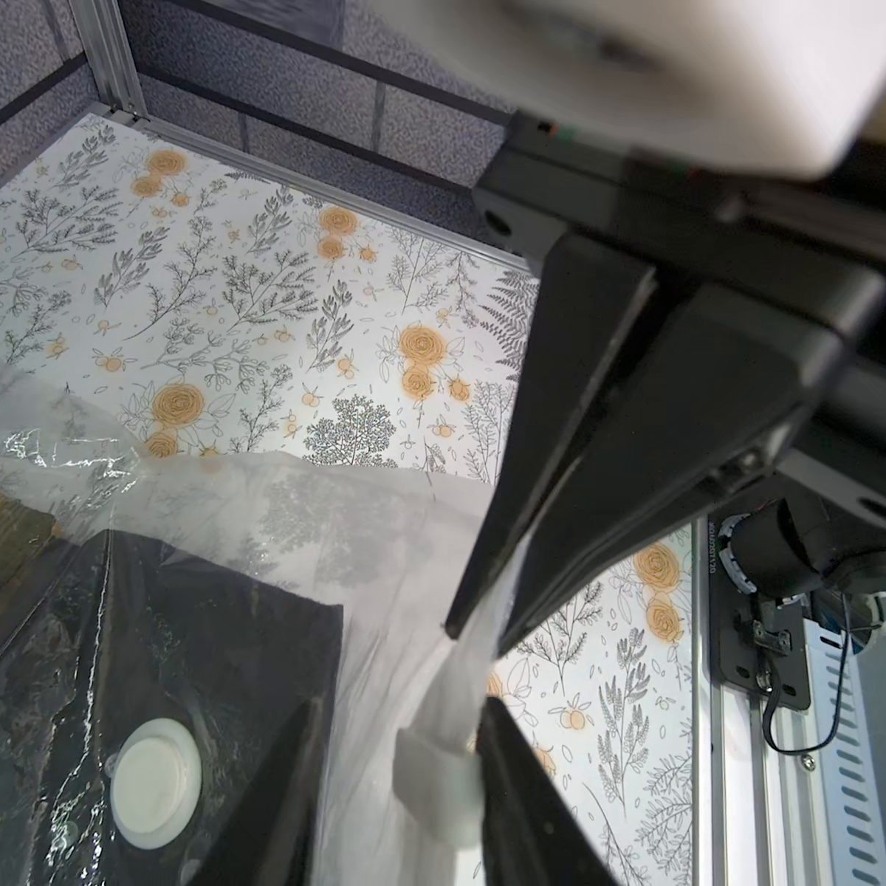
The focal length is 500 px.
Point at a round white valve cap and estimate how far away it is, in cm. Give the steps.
Location: (159, 758)
Edge pixels: (111, 783), (200, 783)
Span in pixels = 200 - 111 = 89 px
Real span ≈ 4.4 cm
Distance = focal length * real span / span in pixels = 500 * 4.4 / 89 = 24.7 cm
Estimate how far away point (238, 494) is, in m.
0.37
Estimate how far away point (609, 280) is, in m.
0.09
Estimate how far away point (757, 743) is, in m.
0.35
